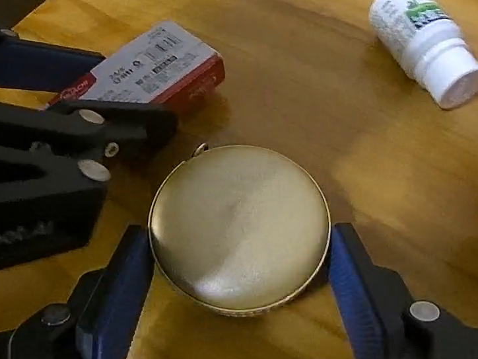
A hand reaching in from which edge of the photo is less likely to knock the white pill bottle at 426,41, right or left? left
Which border of the image, right or left, is nearer to the white pill bottle at 426,41? right
